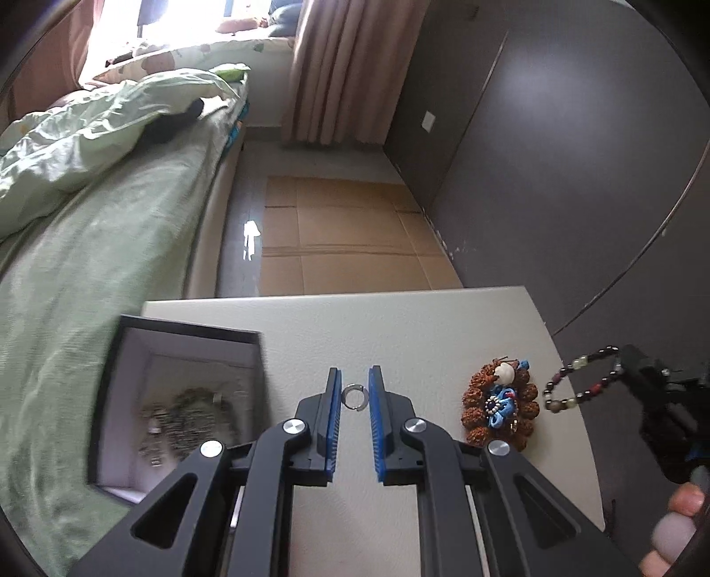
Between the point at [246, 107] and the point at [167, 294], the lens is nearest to the point at [167, 294].
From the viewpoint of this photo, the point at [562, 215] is 52.2 centimetres away.
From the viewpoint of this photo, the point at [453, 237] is 99.4 centimetres away.
